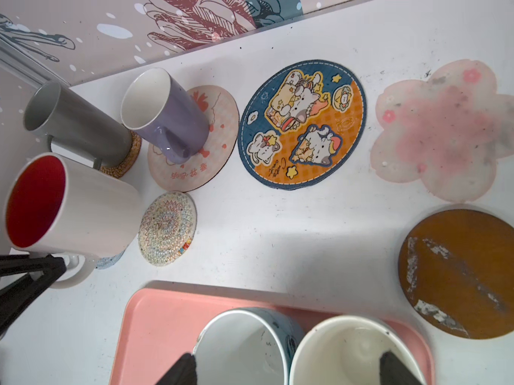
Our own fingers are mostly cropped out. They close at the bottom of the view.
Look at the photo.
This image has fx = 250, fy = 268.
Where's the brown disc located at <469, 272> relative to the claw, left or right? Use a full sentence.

In this image, the brown disc located at <469, 272> sits on the gripper's right.

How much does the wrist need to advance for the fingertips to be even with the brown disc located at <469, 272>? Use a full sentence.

Projected onto the approach axis, the distance from the fingertips to the brown disc located at <469, 272> comes to 0.124 m.

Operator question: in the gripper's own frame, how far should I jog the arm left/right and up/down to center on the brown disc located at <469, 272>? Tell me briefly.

It's 0.164 m to the right and 0.052 m down.

